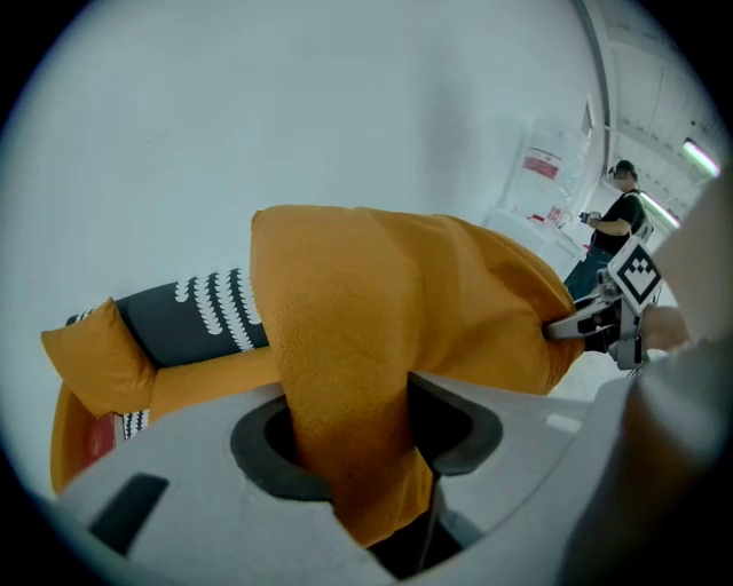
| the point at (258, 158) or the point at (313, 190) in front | The point at (258, 158). |
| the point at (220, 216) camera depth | 0.330 metres. |
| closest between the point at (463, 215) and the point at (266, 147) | The point at (266, 147). |
